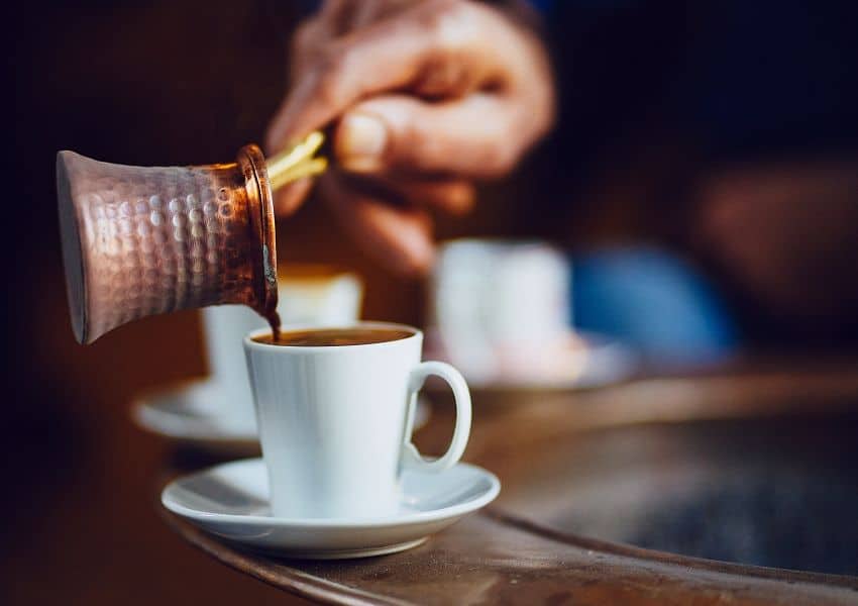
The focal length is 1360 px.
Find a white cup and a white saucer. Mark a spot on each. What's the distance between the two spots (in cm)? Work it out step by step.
White cup: pixel (345, 421), depth ≈ 51.0 cm
White saucer: pixel (330, 537), depth ≈ 46.6 cm
Offset in the image plane ≈ 3.6 cm
Depth offset = 51.0 − 46.6 = 4.4 cm
Total distance = √(offset in the image plane² + depth offset²) = √(3.6² + 4.4²) = 5.7 cm
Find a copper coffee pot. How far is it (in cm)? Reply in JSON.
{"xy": [172, 233], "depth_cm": 46.3}
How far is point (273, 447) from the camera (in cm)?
52.4
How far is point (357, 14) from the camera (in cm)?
76.5
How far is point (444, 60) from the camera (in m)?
0.71
